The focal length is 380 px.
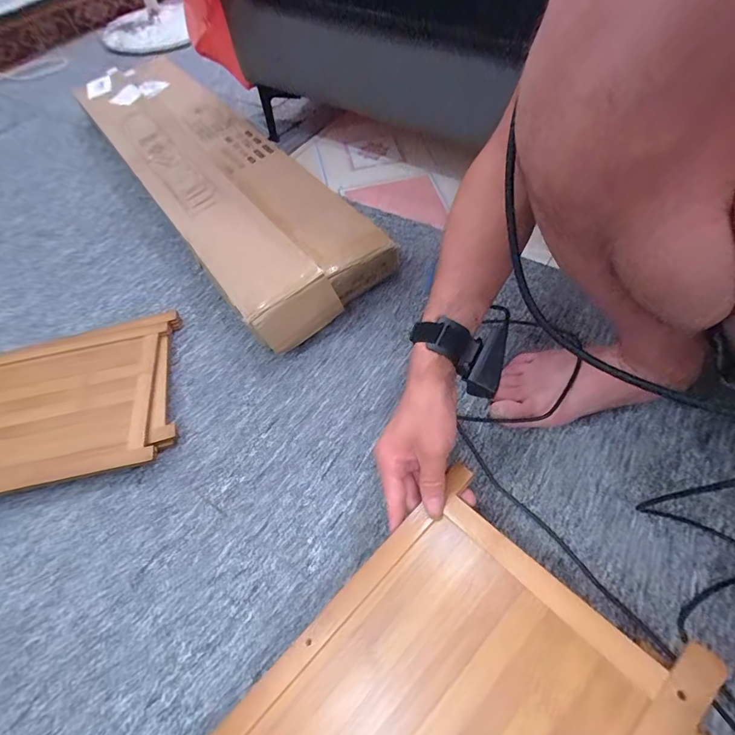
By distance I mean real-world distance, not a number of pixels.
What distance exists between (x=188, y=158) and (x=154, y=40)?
2.961 ft

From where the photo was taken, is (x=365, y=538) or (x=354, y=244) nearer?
(x=365, y=538)

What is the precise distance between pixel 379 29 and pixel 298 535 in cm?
83.2

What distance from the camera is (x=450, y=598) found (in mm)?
330

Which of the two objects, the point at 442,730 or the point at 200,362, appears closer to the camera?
the point at 442,730

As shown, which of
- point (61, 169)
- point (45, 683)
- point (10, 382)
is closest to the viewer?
point (45, 683)

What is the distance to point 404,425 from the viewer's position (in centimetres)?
36.8

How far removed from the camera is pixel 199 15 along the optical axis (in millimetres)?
706

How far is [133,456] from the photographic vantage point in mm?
475

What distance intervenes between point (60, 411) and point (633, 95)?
0.66 metres

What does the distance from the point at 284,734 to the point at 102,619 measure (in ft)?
0.78

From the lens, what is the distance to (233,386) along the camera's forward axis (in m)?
0.55

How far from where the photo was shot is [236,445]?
0.50 metres

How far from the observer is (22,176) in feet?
2.87

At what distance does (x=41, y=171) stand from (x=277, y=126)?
1.813 ft

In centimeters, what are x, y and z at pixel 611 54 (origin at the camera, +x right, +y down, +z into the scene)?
(9.2, -11.8, 14.4)

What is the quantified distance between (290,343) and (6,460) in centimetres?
38.2

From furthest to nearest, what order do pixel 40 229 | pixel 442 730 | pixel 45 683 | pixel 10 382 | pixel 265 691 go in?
pixel 40 229
pixel 10 382
pixel 45 683
pixel 265 691
pixel 442 730

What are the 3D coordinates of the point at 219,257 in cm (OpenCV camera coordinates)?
(-22.0, -16.3, 56.9)

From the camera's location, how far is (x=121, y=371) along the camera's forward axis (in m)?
0.55

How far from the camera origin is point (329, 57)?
2.708ft

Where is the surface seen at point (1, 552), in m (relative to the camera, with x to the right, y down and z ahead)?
(-0.431, 0.218, 0.451)

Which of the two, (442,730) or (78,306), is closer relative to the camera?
(442,730)
